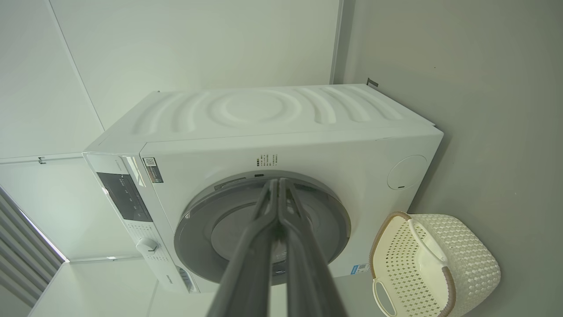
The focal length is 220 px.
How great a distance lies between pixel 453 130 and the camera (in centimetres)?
51.1

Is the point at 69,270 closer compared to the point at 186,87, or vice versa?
the point at 186,87

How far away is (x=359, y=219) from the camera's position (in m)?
0.631

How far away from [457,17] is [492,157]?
1.059 feet

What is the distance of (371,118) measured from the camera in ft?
1.891

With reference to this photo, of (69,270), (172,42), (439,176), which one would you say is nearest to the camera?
(439,176)

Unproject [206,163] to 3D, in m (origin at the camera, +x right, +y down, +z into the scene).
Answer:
(-0.154, 0.012, 0.453)

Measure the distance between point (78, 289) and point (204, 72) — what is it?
4.922 feet

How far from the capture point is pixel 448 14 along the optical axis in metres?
0.497

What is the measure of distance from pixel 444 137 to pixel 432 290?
0.423m

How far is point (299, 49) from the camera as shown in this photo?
3.132ft

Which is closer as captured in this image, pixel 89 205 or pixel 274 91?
pixel 274 91

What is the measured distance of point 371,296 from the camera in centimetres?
98.2

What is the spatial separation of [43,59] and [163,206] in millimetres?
889

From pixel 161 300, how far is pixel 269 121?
1301 mm

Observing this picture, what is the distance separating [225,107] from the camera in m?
0.611

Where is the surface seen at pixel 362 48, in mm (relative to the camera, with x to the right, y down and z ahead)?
(343, -457, 909)

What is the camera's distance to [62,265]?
4.475 ft

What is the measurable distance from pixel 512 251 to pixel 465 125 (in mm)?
266

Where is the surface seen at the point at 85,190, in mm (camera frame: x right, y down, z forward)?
(-1037, 175, 1132)

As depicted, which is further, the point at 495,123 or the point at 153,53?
the point at 153,53

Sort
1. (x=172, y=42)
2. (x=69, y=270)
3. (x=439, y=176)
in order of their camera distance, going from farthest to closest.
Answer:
(x=69, y=270), (x=172, y=42), (x=439, y=176)

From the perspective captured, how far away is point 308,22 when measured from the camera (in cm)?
90.6
